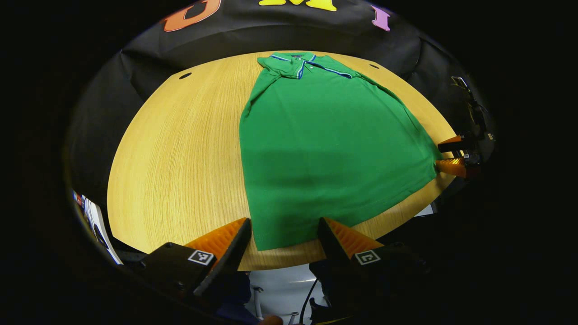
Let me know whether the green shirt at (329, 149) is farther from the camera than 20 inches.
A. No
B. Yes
A

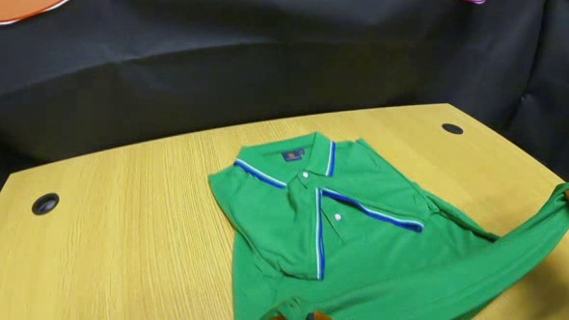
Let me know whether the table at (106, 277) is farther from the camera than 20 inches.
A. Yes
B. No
B

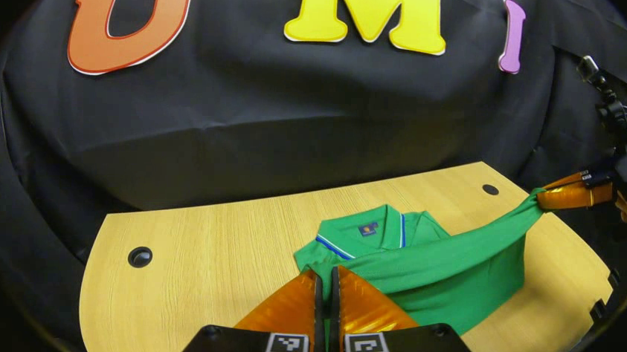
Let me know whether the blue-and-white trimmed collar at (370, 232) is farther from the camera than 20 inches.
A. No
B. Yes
A

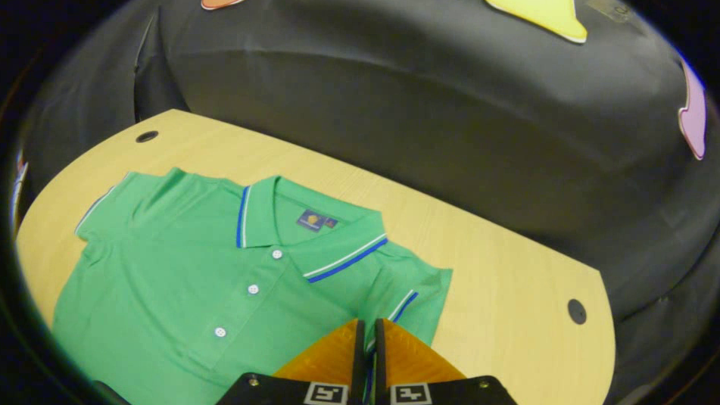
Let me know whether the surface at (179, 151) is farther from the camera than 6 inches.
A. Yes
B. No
A

